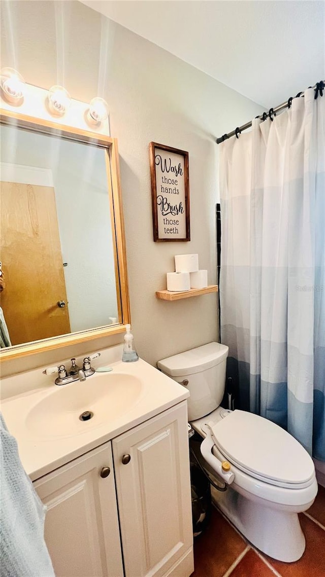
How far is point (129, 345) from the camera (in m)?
1.124
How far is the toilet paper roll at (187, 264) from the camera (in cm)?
127.8
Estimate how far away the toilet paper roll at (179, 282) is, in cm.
123.0
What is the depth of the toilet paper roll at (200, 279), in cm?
133.4
